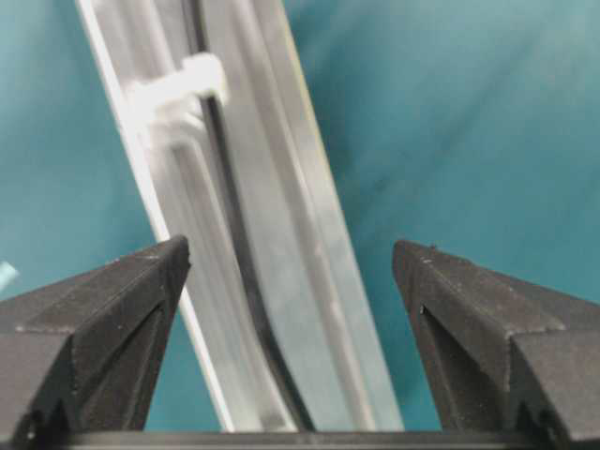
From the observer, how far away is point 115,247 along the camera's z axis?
0.215m

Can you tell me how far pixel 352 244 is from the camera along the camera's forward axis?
243mm

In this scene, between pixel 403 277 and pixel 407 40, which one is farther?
pixel 407 40

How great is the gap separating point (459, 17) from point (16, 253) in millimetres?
193

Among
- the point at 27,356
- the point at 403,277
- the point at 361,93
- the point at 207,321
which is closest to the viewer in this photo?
the point at 27,356

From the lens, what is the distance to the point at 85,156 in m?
0.210

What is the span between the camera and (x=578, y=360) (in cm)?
7.9

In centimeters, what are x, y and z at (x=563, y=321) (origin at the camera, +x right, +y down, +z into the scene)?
(3.9, 1.3, 9.0)

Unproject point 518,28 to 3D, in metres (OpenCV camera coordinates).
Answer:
(0.095, -0.088, 0.259)

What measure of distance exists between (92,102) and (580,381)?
0.599 ft

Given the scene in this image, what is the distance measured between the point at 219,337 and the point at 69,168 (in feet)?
0.255

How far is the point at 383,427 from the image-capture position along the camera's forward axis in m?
0.227

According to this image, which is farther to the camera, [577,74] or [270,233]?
[577,74]

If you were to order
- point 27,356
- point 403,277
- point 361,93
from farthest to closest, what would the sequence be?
point 361,93
point 403,277
point 27,356

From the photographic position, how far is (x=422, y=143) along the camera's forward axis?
9.82 inches

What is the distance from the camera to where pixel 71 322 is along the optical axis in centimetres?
8.7

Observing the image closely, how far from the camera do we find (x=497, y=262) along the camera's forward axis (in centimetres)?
26.4

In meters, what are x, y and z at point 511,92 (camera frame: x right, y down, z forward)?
(0.092, -0.060, 0.260)

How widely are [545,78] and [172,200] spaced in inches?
6.83

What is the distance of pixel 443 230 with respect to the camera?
25.5cm

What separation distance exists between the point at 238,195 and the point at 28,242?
7.3 cm
